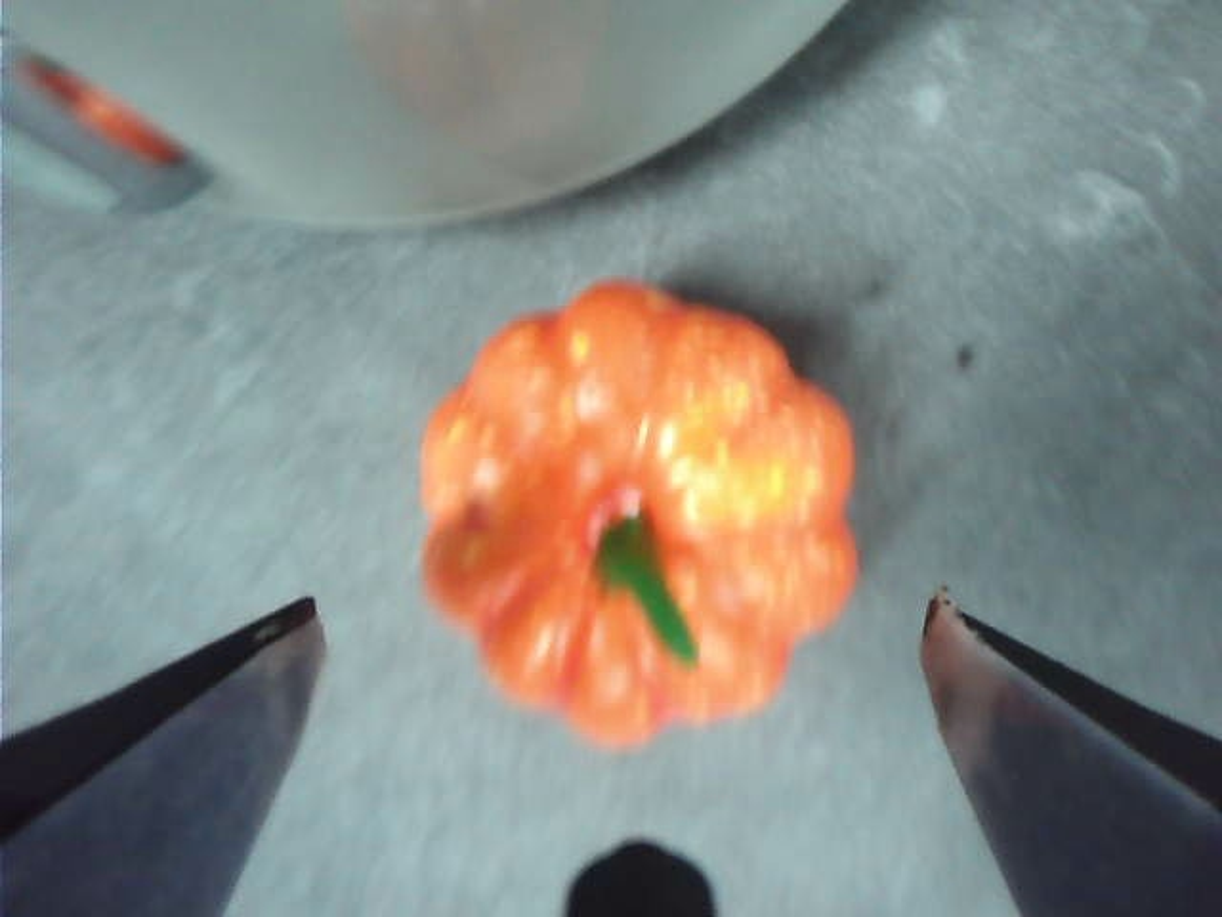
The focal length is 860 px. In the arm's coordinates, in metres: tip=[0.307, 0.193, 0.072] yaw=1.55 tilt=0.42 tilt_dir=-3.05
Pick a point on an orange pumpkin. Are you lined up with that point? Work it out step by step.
Orange pumpkin: pixel (638, 478)
Spot straight below the gripper: (627, 613)
Offset right in the picture ≈ 0.002 m
Offset up in the picture ≈ 0.022 m
Picture right, in the arm's axes = (cos(yaw), sin(yaw)) = (cos(1.55), sin(1.55)) = (0.021, 1.000)
Picture up, in the arm's axes = (-sin(yaw), cos(yaw)) = (-1.000, 0.021)
Move = offset right · picture right + offset up · picture up = 0.002 · (0.021, 1.000) + 0.022 · (-1.000, 0.021) = (-0.022, 0.002) m
Target = tip + move = (0.307, 0.193) + (-0.022, 0.002) = (0.285, 0.195) m
Distance to move = √((-0.022)² + 0.002²) = 0.022 m
Lined up (within 0.02 m)? 0.022 ≥ 0.02, so no
